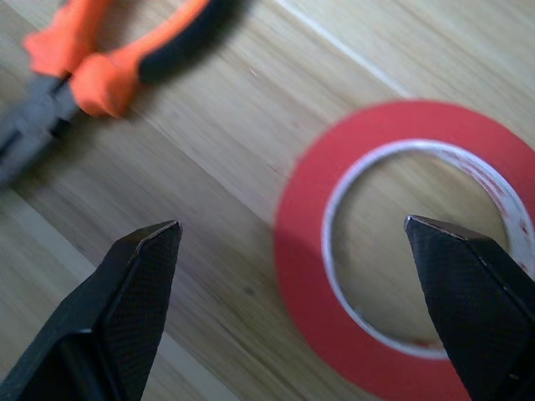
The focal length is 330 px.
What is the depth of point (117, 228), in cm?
12.3
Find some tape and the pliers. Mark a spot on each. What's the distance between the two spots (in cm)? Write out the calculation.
Tape: at (398, 125), depth ≈ 12.3 cm
Pliers: at (78, 79), depth ≈ 11.6 cm
Difference across the image ≈ 11.6 cm
Depth difference = 12.3 - 11.6 = 0.7 cm
Total distance = √(difference across the image² + depth difference²) = √(11.6² + 0.7²) = 11.6 cm
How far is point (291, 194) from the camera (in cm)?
12.1
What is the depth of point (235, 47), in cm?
12.9
